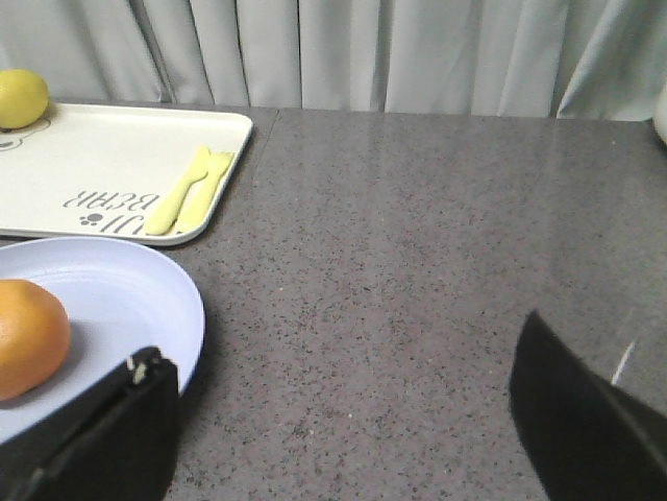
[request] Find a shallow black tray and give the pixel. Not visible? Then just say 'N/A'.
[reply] N/A
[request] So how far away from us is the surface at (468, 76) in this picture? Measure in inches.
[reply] 25.5 in
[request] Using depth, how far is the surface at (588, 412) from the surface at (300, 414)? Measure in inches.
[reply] 9.8 in
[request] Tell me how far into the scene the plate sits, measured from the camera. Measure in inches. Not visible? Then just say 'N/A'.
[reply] 15.2 in
